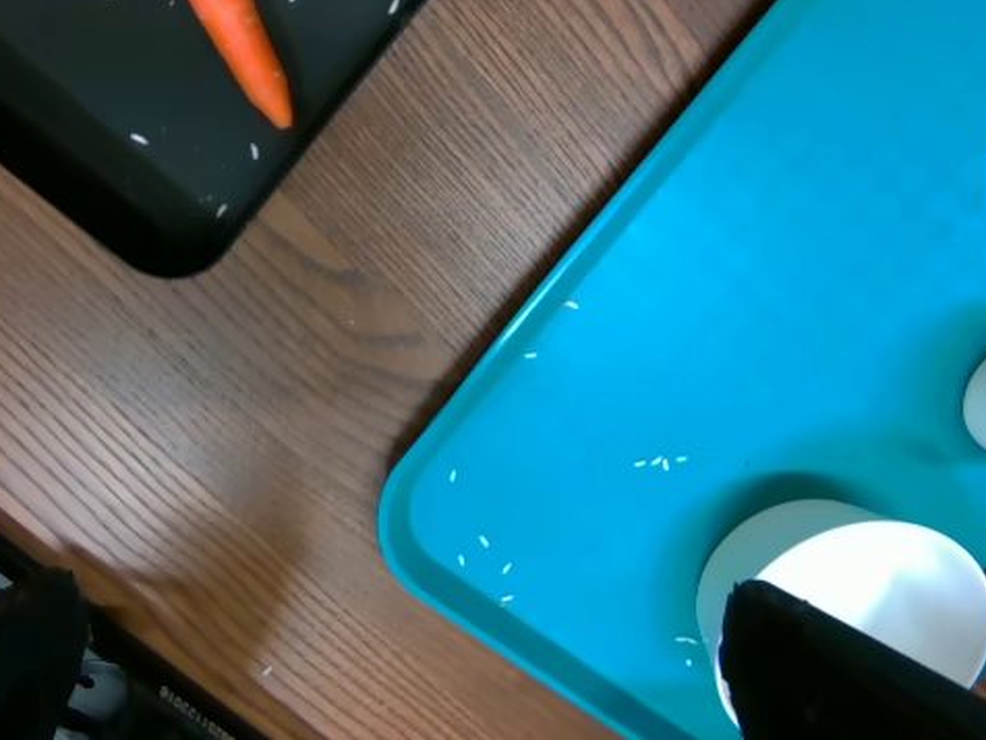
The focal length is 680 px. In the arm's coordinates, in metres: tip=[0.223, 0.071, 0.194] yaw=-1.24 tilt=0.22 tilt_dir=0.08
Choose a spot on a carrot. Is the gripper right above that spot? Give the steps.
Carrot: pixel (241, 46)
Where the gripper would land: (378, 333)
Offset right in the image ≈ -0.049 m
Offset up in the image ≈ 0.110 m
Image right, in the arm's axes = (cos(yaw), sin(yaw)) = (cos(-1.24), sin(-1.24)) = (0.325, -0.946)
Image up, in the arm's axes = (-sin(yaw), cos(yaw)) = (0.946, 0.325)
Move = offset right × image right + offset up × image up = -0.049 × (0.325, -0.946) + 0.110 × (0.946, 0.325) = (0.088, 0.082) m
Goal = tip + move = (0.223, 0.071) + (0.088, 0.082) = (0.311, 0.153) m
Distance to move = √(0.088² + 0.082²) = 0.120 m
Lined up (within 0.02 m)? 0.120 ≥ 0.02, so no
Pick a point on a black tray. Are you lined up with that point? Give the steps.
Black tray: pixel (56, 73)
Where the gripper would land: (378, 333)
Offset right in the image ≈ -0.124 m
Offset up in the image ≈ 0.104 m
Image right, in the arm's axes = (cos(yaw), sin(yaw)) = (cos(-1.24), sin(-1.24)) = (0.325, -0.946)
Image up, in the arm's axes = (-sin(yaw), cos(yaw)) = (0.946, 0.325)
Move = offset right × image right + offset up × image up = -0.124 × (0.325, -0.946) + 0.104 × (0.946, 0.325) = (0.058, 0.151) m
Goal = tip + move = (0.223, 0.071) + (0.058, 0.151) = (0.281, 0.222) m
Distance to move = √(0.058² + 0.151²) = 0.162 m
Lined up (within 0.02 m)? 0.162 ≥ 0.02, so no
